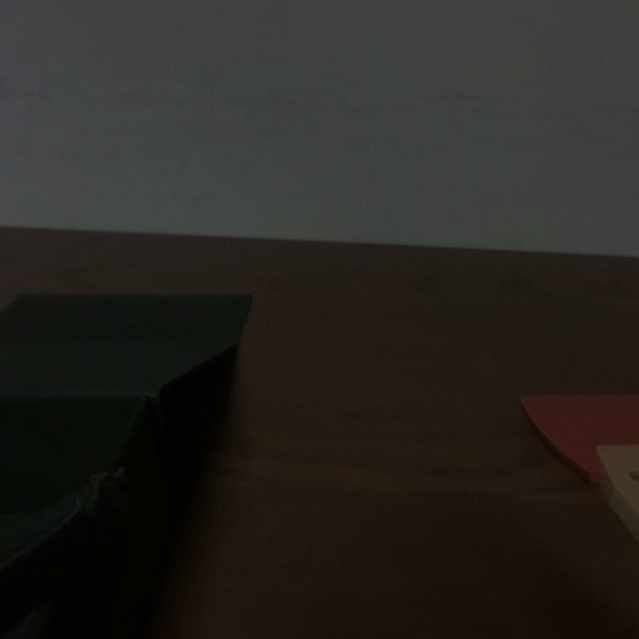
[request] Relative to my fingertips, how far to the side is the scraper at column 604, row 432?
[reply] right 121 millimetres
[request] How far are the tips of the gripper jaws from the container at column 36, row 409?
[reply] 237 millimetres
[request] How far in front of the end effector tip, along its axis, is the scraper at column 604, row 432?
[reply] 219 millimetres
